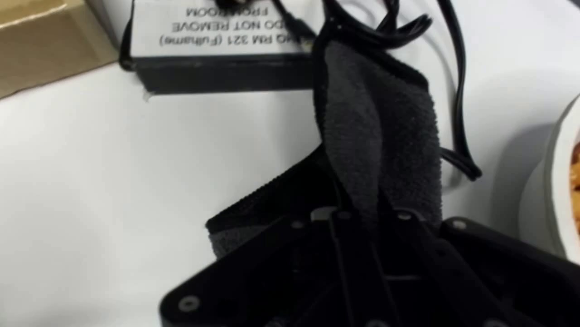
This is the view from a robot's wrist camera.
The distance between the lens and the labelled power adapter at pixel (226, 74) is 18.5 cm.
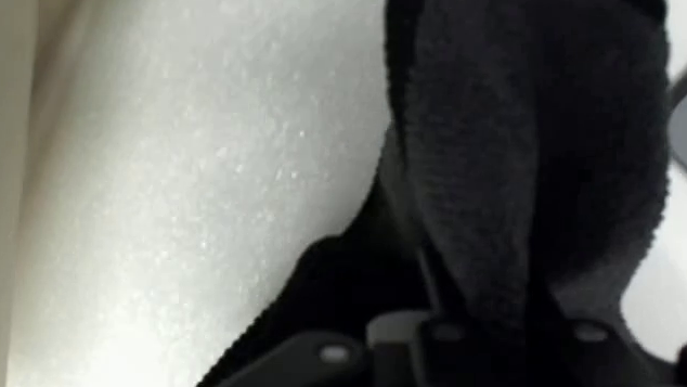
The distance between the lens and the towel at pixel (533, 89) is 13.9 cm.
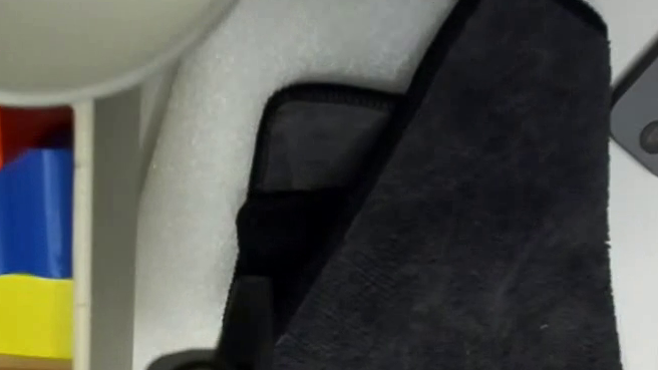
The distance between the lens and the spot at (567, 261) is 28.6 cm.
